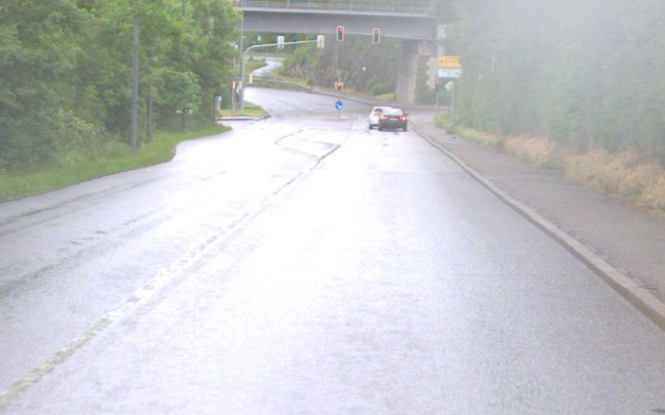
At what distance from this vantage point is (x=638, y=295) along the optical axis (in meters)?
20.6

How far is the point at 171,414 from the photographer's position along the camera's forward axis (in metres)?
12.9

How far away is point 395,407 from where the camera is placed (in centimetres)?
1344

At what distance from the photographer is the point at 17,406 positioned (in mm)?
13622

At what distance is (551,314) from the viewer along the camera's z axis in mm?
19084

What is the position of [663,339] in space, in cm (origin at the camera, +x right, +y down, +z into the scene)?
(212, 84, 1668)

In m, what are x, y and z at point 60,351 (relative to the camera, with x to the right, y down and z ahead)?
(-1.65, 0.87, 15.87)

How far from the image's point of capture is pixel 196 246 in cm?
2720

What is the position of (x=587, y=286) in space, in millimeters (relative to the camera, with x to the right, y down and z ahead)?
(2106, 647, 21487)

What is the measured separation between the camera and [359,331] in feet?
58.5

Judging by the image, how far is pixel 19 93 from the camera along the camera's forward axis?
49753 millimetres

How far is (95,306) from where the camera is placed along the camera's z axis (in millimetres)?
19427
